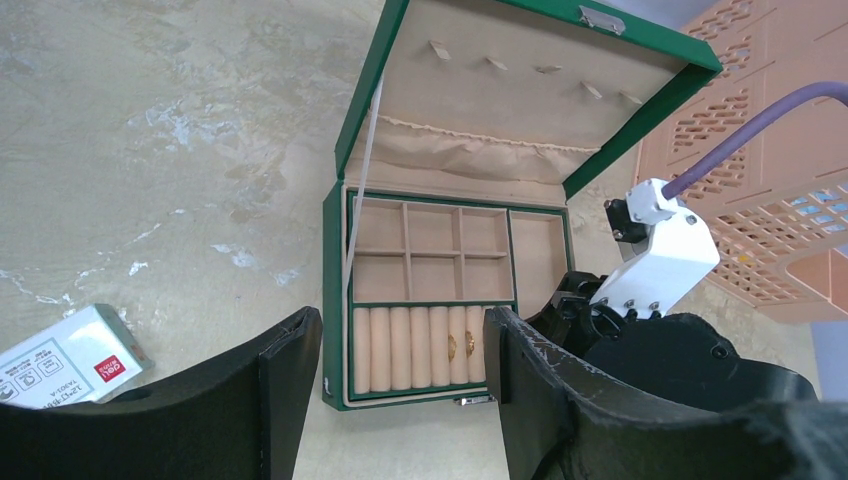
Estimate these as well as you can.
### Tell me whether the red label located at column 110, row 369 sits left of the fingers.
yes

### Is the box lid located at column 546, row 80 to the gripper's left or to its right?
I'd say right.

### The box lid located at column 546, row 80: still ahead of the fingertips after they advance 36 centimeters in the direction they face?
no

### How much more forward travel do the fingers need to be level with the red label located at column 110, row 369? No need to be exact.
The red label located at column 110, row 369 is 0.04 meters ahead.

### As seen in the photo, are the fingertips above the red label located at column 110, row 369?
Yes.

